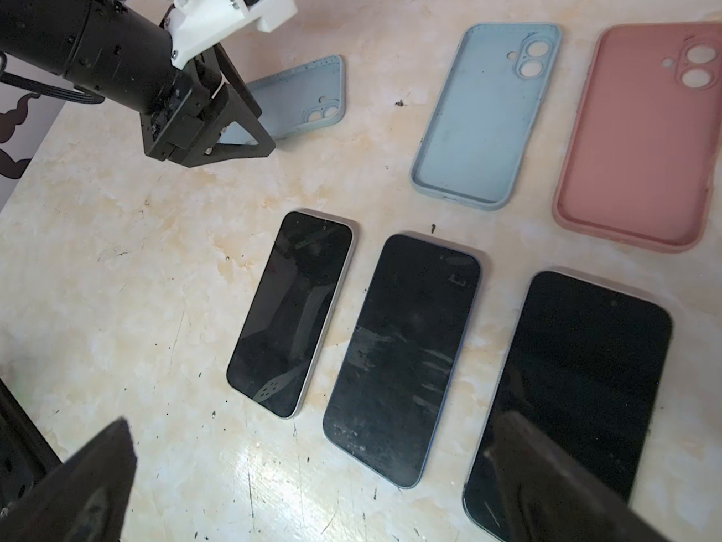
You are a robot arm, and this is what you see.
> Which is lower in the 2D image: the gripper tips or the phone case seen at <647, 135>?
The gripper tips
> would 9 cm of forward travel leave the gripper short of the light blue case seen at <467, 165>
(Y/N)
Y
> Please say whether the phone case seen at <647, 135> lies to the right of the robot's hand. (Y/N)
Y
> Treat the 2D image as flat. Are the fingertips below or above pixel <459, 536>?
Above
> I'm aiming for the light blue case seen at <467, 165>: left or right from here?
Right
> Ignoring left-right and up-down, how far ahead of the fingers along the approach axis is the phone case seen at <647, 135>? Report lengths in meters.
0.180 m
